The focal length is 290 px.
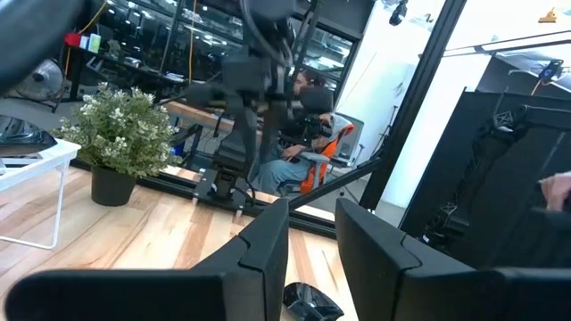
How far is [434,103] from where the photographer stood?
3204 mm

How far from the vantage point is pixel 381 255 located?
0.219 ft

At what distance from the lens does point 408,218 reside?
2616 mm

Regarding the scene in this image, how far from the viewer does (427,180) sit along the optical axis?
250.3cm

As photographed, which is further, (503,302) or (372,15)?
(372,15)

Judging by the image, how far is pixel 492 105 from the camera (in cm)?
209.8

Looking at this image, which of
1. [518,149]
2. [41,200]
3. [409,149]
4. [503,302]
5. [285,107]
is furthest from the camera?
[409,149]

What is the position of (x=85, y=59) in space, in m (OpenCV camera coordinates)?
(-2.506, -1.293, 3.545)

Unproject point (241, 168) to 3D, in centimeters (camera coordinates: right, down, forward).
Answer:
(-10.6, 1.2, 66.7)

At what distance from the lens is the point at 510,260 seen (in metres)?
1.690

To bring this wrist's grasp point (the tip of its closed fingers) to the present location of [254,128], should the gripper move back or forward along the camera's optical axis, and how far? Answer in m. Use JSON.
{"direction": "forward", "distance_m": 0.251}

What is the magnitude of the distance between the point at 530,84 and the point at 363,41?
181.3 centimetres

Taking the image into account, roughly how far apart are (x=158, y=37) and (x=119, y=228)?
372.8cm

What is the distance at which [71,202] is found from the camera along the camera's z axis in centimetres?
51.3

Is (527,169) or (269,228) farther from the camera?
(527,169)

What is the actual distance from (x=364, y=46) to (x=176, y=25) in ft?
7.581

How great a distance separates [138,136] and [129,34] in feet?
12.508

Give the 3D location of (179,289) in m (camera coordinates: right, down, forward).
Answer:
(-0.013, 0.015, 0.035)

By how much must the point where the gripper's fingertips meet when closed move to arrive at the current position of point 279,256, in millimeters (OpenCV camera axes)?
(-12, 6, -32)

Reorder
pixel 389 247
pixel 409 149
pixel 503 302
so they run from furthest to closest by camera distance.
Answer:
pixel 409 149
pixel 389 247
pixel 503 302

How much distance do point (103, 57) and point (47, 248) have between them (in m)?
3.977

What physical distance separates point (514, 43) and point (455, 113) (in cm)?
74.8

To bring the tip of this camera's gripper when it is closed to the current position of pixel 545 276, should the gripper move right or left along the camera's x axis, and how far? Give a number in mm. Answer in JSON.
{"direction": "right", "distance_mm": 22}

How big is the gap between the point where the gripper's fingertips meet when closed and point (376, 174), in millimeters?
626

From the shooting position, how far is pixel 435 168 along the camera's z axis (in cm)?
244.6

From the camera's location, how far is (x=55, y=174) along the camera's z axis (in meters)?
0.587

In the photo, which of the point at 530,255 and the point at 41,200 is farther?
the point at 530,255
